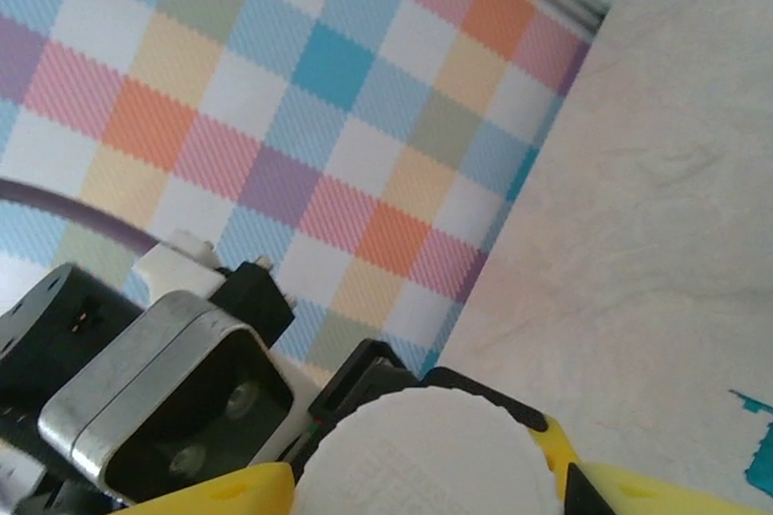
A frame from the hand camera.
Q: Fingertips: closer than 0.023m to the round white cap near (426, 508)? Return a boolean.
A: True
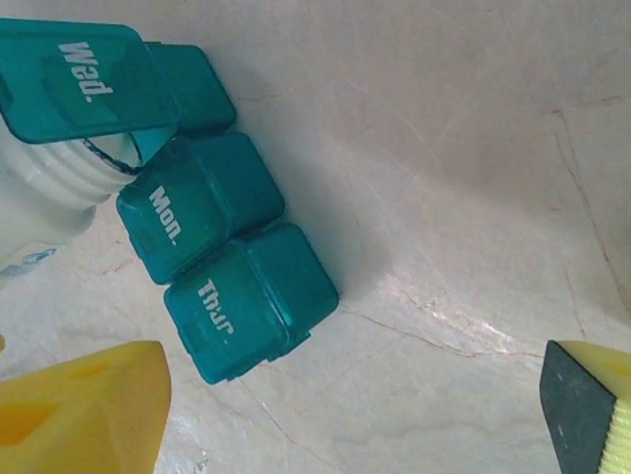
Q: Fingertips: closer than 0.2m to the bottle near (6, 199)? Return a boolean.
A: True
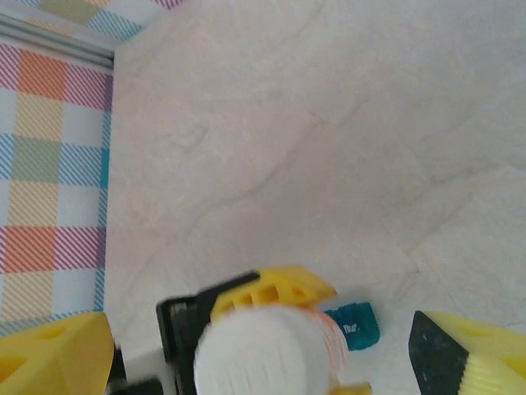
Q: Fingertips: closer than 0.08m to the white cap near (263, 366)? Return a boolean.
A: True
